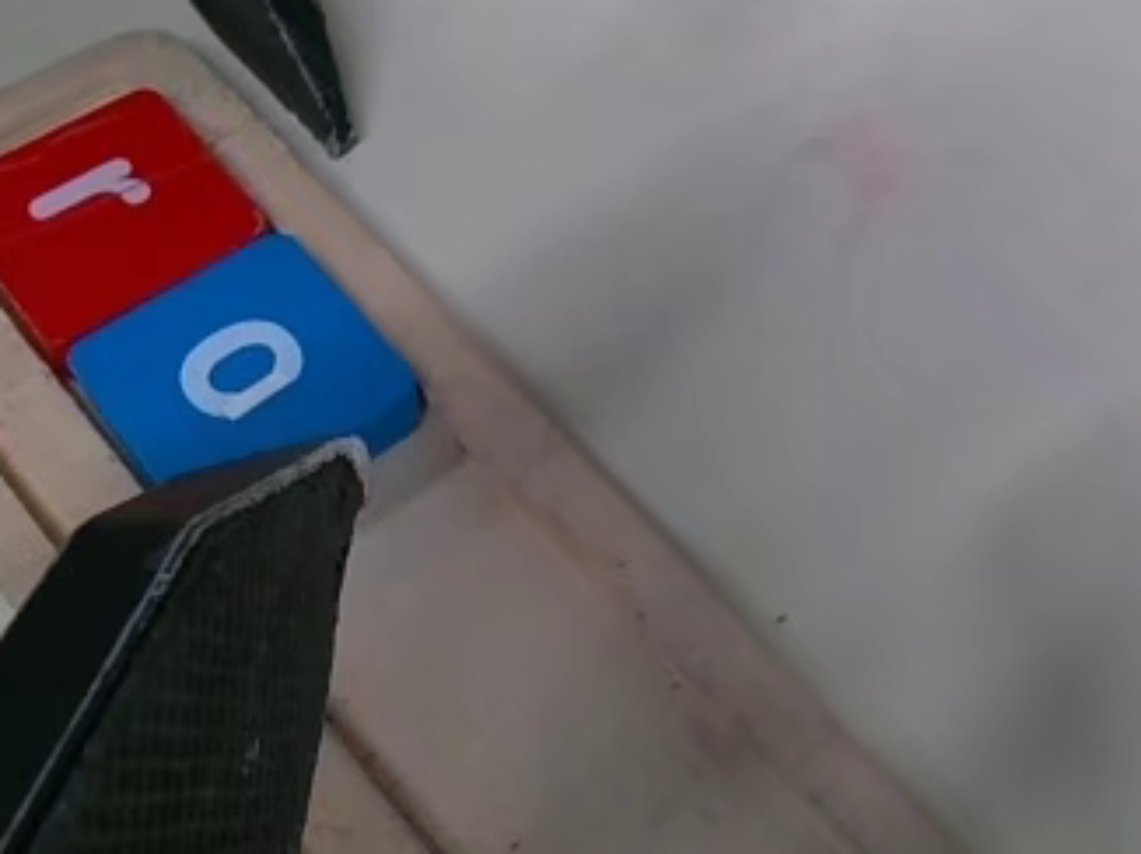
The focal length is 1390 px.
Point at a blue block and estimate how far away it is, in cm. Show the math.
Position in the image: (243, 362)
Endpoints: (126, 455), (366, 318)
Span in the image = √((366 − 126)² + (455 − 318)²) = 276 px
Physical span ≈ 3.2 cm
Depth = focal length × physical span / span in the image = 1390 × 3.2 / 276 = 16.1 cm
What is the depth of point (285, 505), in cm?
8.9
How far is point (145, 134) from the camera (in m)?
0.19
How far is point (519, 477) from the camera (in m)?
0.17
